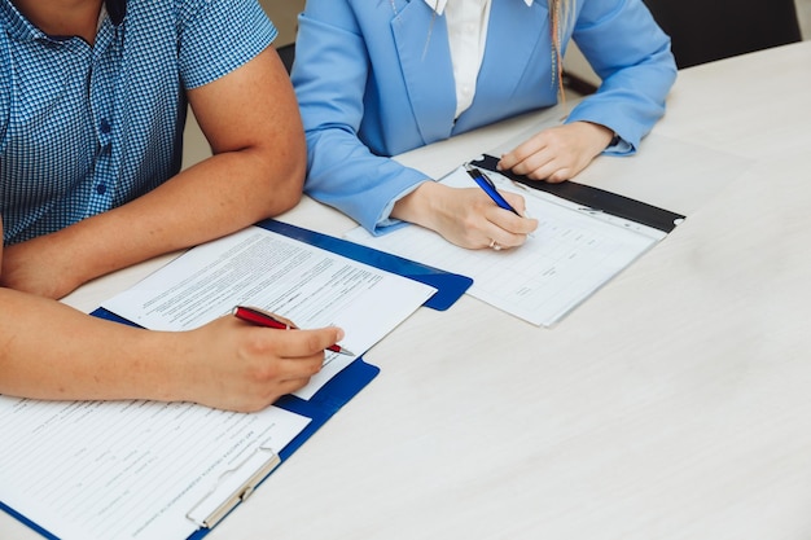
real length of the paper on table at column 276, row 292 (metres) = 0.33
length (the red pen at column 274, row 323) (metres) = 0.12
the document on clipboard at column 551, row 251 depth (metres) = 1.32
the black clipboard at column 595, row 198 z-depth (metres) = 1.41
